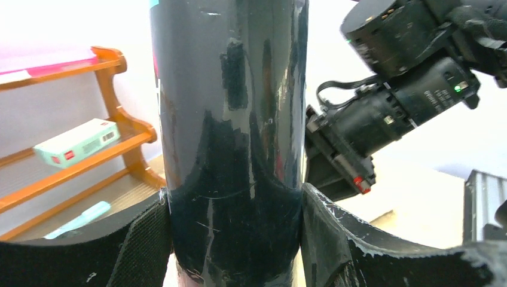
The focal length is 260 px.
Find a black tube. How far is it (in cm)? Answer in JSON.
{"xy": [229, 43], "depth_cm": 7.9}
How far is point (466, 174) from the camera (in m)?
0.644
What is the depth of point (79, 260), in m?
0.062
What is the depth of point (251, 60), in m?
0.082
